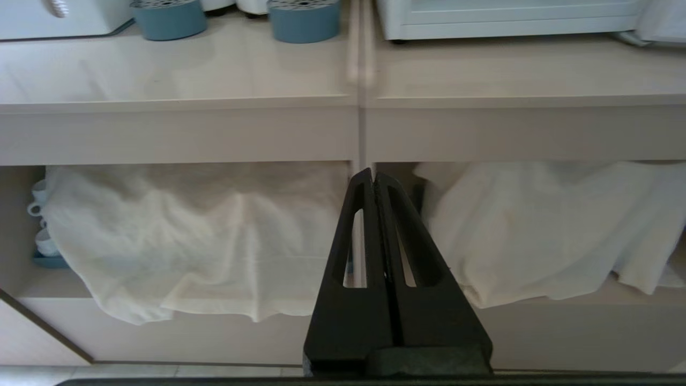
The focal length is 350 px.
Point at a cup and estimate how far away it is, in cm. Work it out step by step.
Location: (46, 245)
Edges: (38, 232), (52, 256)
Apparent size = √((52 − 38)² + (256 − 232)²) = 28 px
True size ≈ 6.7 cm
Distance from the camera = focal length × true size ÷ apparent size = 350 × 6.7 ÷ 28 = 83.8 cm
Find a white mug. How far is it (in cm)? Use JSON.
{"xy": [39, 192], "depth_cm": 82.7}
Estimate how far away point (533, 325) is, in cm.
80.7
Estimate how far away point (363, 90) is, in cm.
41.9
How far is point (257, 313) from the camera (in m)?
0.761
